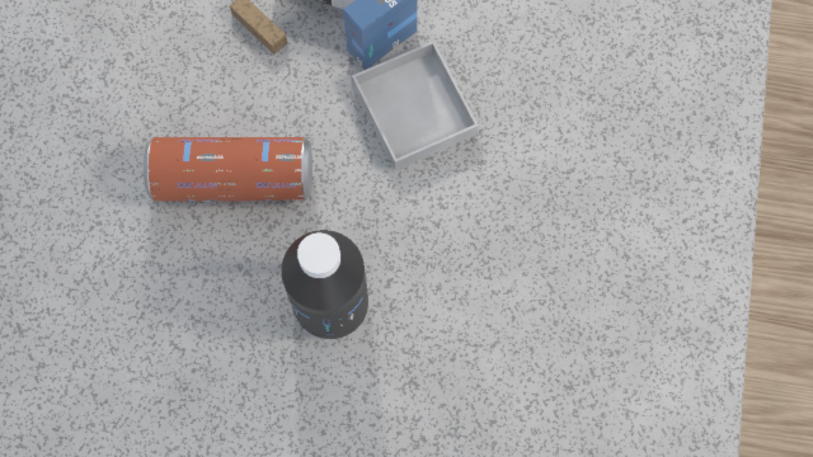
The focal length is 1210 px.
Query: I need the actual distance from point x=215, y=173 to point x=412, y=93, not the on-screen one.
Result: 7 inches
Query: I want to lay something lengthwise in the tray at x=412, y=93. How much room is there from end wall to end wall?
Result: 3 inches
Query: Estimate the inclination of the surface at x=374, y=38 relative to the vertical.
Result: 0 degrees
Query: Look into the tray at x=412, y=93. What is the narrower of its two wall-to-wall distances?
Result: 3 inches
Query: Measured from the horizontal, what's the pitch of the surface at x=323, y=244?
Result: 0 degrees
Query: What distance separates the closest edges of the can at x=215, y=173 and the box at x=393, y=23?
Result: 3 inches
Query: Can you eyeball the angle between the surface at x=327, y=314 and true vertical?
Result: 1 degree
